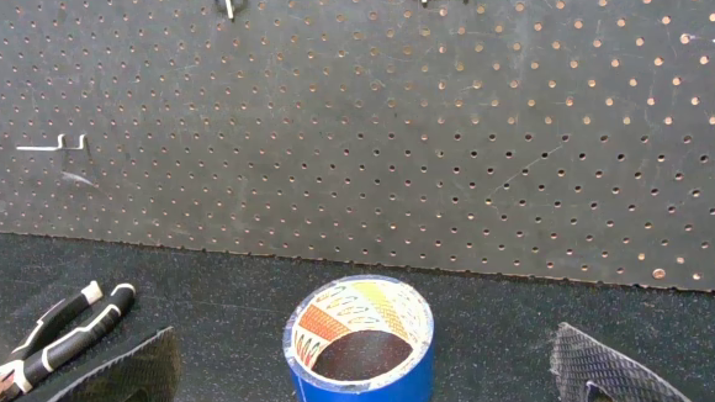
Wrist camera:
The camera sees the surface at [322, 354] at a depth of 275 millimetres.
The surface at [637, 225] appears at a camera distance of 289 millimetres.
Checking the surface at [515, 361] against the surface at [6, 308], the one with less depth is the surface at [515, 361].
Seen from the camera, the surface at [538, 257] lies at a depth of 319 millimetres.
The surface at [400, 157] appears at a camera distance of 322 millimetres.
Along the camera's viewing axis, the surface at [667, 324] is 273 millimetres out.
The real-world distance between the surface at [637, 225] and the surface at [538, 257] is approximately 73 millimetres.
